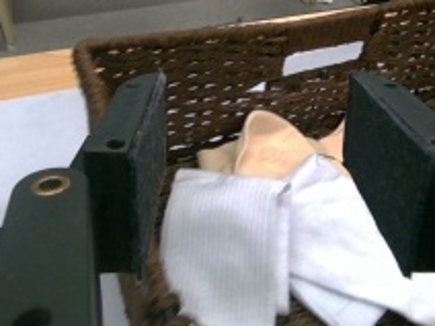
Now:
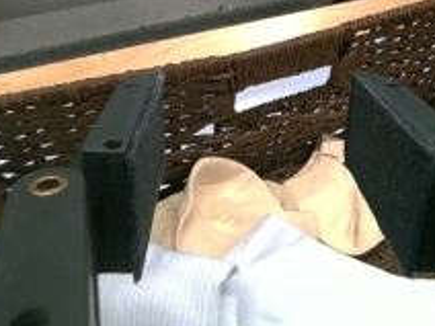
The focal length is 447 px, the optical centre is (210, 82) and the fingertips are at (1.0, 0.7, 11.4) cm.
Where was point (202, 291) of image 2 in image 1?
[263, 199]
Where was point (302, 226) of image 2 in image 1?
[338, 167]
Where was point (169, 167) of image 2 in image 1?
[225, 118]
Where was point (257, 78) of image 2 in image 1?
[304, 46]
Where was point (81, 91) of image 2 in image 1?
[169, 39]
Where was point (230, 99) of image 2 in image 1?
[281, 61]
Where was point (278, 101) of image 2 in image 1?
[317, 69]
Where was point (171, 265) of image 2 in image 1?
[235, 183]
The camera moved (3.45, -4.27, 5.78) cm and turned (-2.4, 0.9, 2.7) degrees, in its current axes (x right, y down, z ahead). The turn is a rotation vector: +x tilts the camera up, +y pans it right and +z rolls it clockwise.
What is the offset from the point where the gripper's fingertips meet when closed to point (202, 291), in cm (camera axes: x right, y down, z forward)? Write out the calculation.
Same point in image 1: (263, 199)
Lens distortion: small
With the camera's turn undone = (263, 199) rotated by (2.4, -0.9, -2.7) degrees = (260, 177)
Shift in y = 177 - 291 = -114 px
Pixels from centre = 177 - 82 = 95 px
Depth = (focal length * move down - pixels from centre * move ahead) / shift = (447 * (-4.27) - 95 * 5.78) / (-114) = (-1908.69 - 549.1) / (-114) = -2457.79 / (-114) = 21.6 cm
Right of the camera = (x - centre x) * depth / focal length = (202 - 210) * 21.6 / 447 = -0.4 cm
Down from the camera = (y - centre y) * depth / focal length = (291 - 82) * 21.6 / 447 = 10.1 cm
Offset = (right, down, depth) - fingertips = (-0.4, 10.1, 21.6) - (1.0, 0.7, 11.4) = (-1.4, 9.4, 10.2) cm
Is that point where the fingertips would close? no
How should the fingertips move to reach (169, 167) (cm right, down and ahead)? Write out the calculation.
Same point in image 1: (225, 118)
Lens distortion: small
With the camera's turn undone = (225, 118) rotated by (2.4, -0.9, -2.7) degrees = (219, 99)
Shift in y = 99 - 167 = -68 px
Pixels from centre = 99 - 82 = 17 px
Depth = (focal length * move down - pixels from centre * move ahead) / shift = (447 * (-4.27) - 17 * 5.78) / (-68) = (-1908.69 - 98.26) / (-68) = -2006.95 / (-68) = 29.5 cm
Right of the camera = (x - centre x) * depth / focal length = (169 - 210) * 29.5 / 447 = -2.7 cm
Down from the camera = (y - centre y) * depth / focal length = (167 - 82) * 29.5 / 447 = 5.6 cm
Offset = (right, down, depth) - fingertips = (-2.7, 5.6, 29.5) - (1.0, 0.7, 11.4) = (-3.7, 4.9, 18.1) cm
Is that point where the fingertips would close? no
